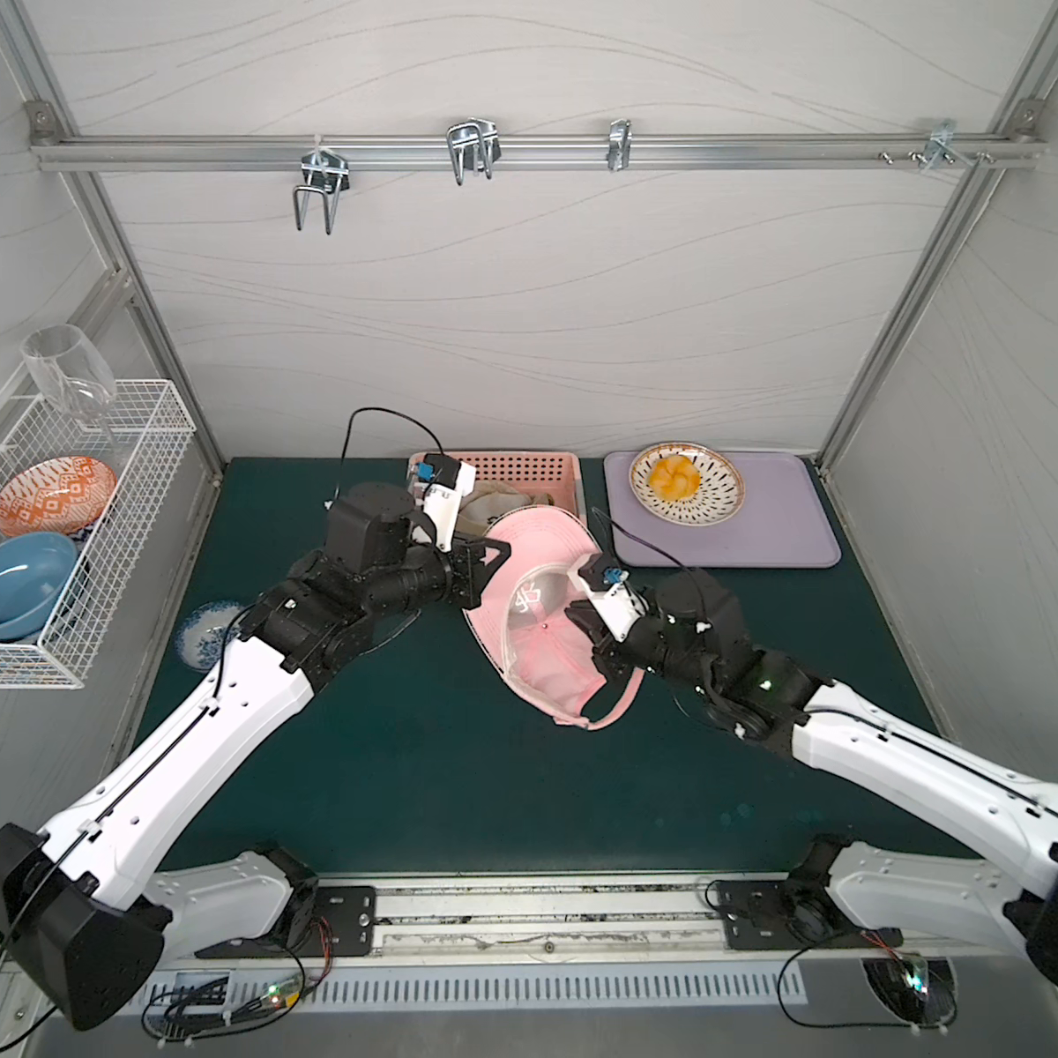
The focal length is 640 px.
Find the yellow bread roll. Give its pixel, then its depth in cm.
(674, 477), 116.6 cm
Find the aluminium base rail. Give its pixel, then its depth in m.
(437, 924), 0.760 m
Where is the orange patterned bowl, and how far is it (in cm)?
(80, 488), 73.2 cm
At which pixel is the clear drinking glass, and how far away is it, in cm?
(90, 389), 69.8 cm
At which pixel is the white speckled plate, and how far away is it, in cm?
(718, 498), 116.4 cm
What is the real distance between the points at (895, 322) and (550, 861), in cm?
95.8
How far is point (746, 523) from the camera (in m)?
1.123
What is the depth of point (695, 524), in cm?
112.3
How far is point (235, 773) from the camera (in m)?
0.474
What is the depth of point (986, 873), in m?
0.519
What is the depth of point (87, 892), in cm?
38.3
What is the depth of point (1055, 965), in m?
0.440
